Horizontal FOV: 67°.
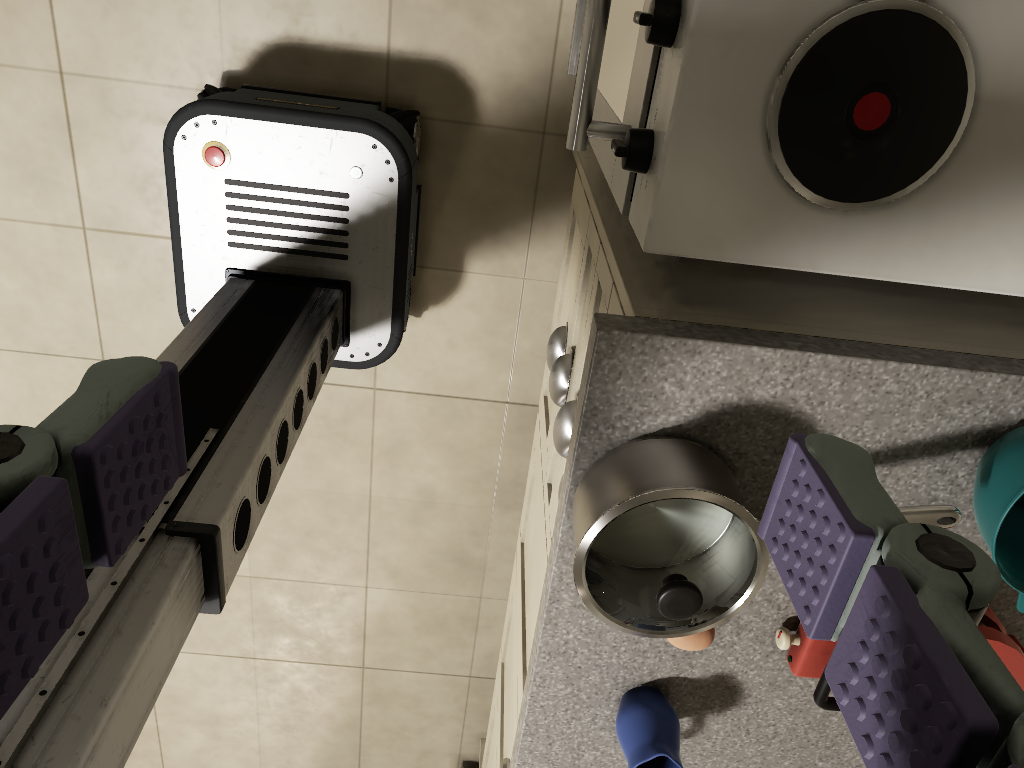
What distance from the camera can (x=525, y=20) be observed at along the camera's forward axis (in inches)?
55.30

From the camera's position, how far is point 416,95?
1.466 metres

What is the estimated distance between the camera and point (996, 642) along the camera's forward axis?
771 mm

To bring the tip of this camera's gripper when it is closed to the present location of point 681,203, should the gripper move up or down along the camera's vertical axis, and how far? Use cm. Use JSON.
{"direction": "up", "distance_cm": 16.3}

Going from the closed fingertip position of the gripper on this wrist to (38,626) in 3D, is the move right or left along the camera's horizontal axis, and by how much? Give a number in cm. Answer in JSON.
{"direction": "left", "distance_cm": 5.6}

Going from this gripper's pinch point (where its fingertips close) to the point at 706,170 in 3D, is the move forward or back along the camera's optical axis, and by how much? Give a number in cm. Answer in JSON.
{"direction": "forward", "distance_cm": 49.2}

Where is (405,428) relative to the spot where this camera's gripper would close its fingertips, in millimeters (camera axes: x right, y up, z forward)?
(-246, -94, 1680)

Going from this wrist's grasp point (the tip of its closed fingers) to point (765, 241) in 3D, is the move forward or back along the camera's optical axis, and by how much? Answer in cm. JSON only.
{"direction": "forward", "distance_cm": 52.1}

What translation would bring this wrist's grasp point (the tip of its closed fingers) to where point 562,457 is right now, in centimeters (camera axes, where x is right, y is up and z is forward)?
(8.1, -9.8, 101.4)

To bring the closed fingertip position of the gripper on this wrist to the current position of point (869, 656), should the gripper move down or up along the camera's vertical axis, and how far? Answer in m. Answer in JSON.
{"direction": "down", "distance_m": 0.025}

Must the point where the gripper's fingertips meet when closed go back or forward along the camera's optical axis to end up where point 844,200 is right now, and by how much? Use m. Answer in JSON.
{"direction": "forward", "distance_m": 0.496}

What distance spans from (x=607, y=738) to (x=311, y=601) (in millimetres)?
1300

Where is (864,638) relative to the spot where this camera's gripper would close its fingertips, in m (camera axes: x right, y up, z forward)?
(0.054, -0.023, -0.034)

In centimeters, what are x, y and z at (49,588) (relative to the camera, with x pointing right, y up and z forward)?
(-6.0, -2.7, 10.1)

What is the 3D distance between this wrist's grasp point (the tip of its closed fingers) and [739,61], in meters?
0.552

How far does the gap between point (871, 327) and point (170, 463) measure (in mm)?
785

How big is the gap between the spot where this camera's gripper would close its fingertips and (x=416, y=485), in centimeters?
179.0

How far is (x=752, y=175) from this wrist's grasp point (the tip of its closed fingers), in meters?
0.565

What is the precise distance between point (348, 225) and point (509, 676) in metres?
1.035

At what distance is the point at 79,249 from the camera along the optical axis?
5.287ft
